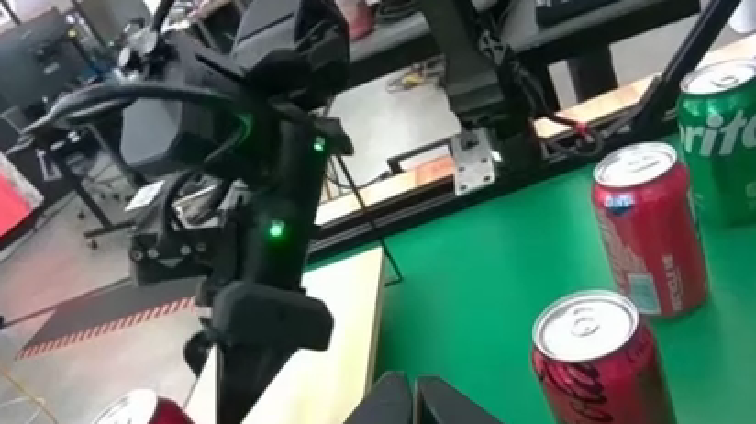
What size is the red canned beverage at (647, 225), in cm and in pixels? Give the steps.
True size ≈ 13.0 cm
Edges: (632, 145), (664, 316)
Size in pixels = √((664 − 632)² + (316 − 145)²) = 174 px
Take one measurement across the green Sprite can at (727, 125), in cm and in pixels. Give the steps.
True size ≈ 13.0 cm
Edges: (721, 63), (737, 223)
Size in pixels = √((737 − 721)² + (223 − 63)²) = 161 px
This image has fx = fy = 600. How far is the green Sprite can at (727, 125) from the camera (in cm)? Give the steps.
Depth = focal length × true size / size in pixels = 600 × 13.0 / 161 = 48.4 cm
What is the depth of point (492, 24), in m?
0.604
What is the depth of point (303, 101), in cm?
38.0
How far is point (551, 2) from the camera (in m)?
0.911
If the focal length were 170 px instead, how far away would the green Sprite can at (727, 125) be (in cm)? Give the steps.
Depth = focal length × true size / size in pixels = 170 × 13.0 / 161 = 13.7 cm
